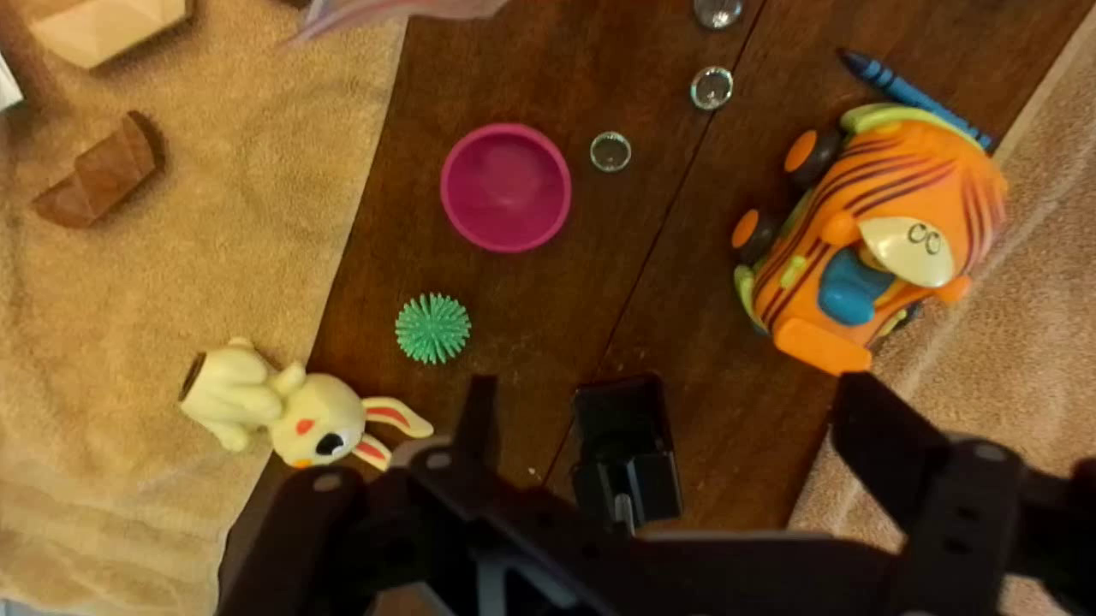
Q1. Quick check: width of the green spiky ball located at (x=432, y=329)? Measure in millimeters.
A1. Around 41 millimeters.

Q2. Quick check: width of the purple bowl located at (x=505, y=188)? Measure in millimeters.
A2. Around 60 millimeters.

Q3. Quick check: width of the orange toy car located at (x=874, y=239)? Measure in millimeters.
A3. Around 79 millimeters.

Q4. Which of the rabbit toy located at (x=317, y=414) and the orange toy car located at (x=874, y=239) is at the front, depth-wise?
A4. The orange toy car.

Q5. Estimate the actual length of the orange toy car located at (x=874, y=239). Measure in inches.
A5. Around 4.6 inches.

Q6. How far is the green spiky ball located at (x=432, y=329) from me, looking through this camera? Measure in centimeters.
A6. Around 33.3 centimeters.

